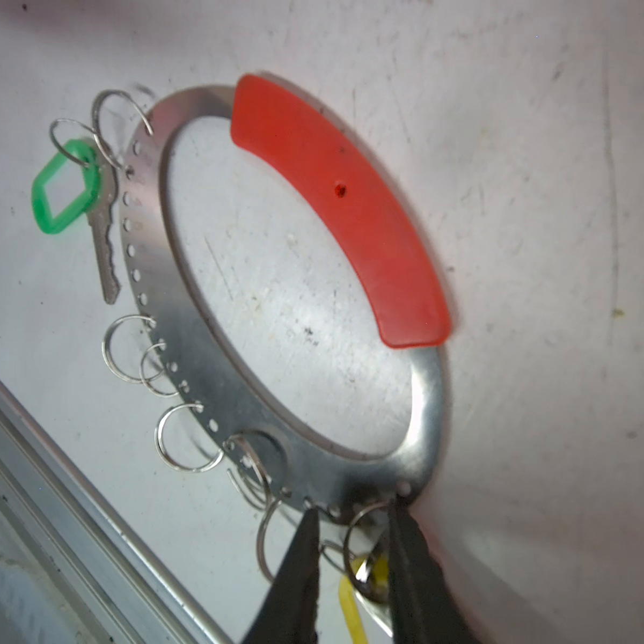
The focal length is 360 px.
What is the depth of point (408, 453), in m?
0.09
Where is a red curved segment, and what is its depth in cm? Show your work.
Pixel: (278, 128)
Edges: (245, 76), (443, 342)
Apparent span = √((443 − 245)² + (342 − 76)²) = 332 px
Real span ≈ 8.4 cm
Distance from the camera = focal length × real span ÷ apparent span = 360 × 8.4 ÷ 332 = 9.1 cm
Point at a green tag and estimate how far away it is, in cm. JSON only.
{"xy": [53, 224], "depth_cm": 14.7}
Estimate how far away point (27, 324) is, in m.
0.17
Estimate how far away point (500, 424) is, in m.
0.08
